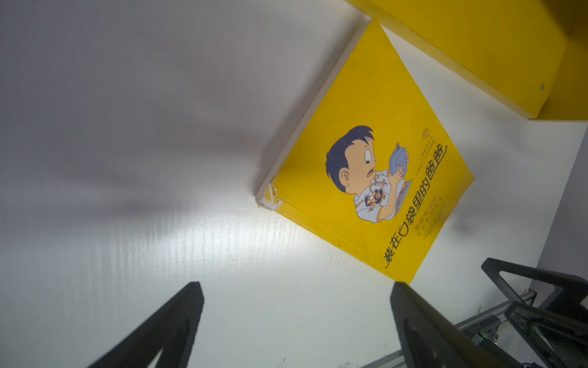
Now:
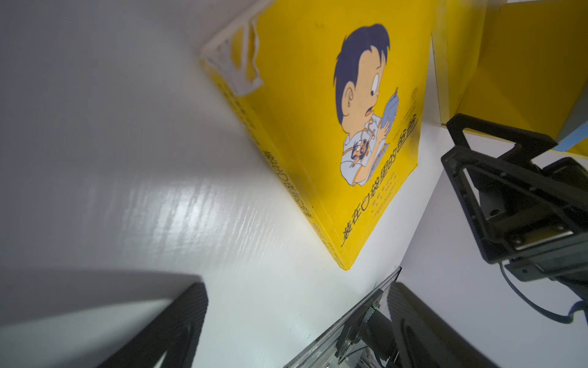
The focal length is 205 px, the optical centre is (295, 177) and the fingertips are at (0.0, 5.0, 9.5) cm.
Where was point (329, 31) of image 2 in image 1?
[314, 158]
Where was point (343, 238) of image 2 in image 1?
[385, 261]
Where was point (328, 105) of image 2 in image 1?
[329, 187]
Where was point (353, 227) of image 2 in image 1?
[396, 251]
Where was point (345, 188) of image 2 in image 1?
[370, 226]
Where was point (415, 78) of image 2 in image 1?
[419, 125]
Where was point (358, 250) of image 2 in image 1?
[415, 267]
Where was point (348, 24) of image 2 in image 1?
[327, 146]
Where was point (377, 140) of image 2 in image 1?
[392, 184]
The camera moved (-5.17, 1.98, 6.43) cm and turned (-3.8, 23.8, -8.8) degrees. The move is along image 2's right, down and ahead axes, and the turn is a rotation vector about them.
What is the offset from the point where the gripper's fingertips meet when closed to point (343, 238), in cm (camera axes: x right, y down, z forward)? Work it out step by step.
In image 1: (385, 261)
Lens distortion: small
With the camera's turn undone = (385, 261) rotated by (3.8, -23.8, 8.8) degrees = (283, 245)
Shift in x = 283 - 343 = -60 px
Pixels from centre = 283 - 295 = -12 px
Depth = (focal length · move right - pixels from centre · move ahead) / shift = (205 · (-5.17) - (-12) · 6.43) / (-60) = (-1059.85 - (-77.16)) / (-60) = -982.69 / (-60) = 16.4 cm
Right of the camera ≈ 3.9 cm
Down from the camera ≈ 4.5 cm
Offset = (right, down, depth) - fingertips = (3.9, 4.5, 16.4) - (0.0, 5.0, 9.5) = (3.9, -0.5, 6.9) cm
Would the fingertips close on that exact spot? no
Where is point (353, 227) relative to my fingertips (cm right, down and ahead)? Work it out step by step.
In image 1: (396, 251)
Lens distortion: small
With the camera's turn undone = (396, 251) rotated by (3.8, -23.8, 8.8) degrees = (293, 237)
Shift in x = 293 - 353 = -60 px
Pixels from centre = 293 - 295 = -2 px
Depth = (focal length · move right - pixels from centre · move ahead) / shift = (205 · (-5.17) - (-2) · 6.43) / (-60) = (-1059.85 - (-12.86)) / (-60) = -1046.99 / (-60) = 17.4 cm
Right of the camera ≈ 5.0 cm
Down from the camera ≈ 4.0 cm
Offset = (right, down, depth) - fingertips = (5.0, 4.0, 17.4) - (0.0, 5.0, 9.5) = (5.0, -1.0, 7.9) cm
Would the fingertips close on that exact spot? no
